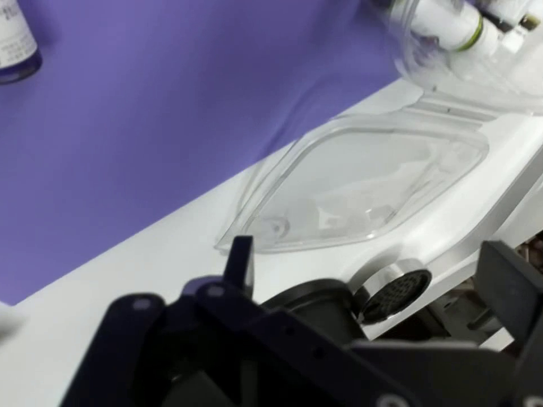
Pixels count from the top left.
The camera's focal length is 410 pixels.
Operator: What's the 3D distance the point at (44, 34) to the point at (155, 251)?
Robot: My estimate is 14.6 cm.
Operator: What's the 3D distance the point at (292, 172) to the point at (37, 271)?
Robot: My estimate is 16.2 cm.
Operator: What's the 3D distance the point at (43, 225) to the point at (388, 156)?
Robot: My estimate is 23.4 cm.
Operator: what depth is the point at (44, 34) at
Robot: Close to 16.3 cm.
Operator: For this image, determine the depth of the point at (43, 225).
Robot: Roughly 22.1 cm.
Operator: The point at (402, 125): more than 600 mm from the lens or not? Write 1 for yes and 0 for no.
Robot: 0
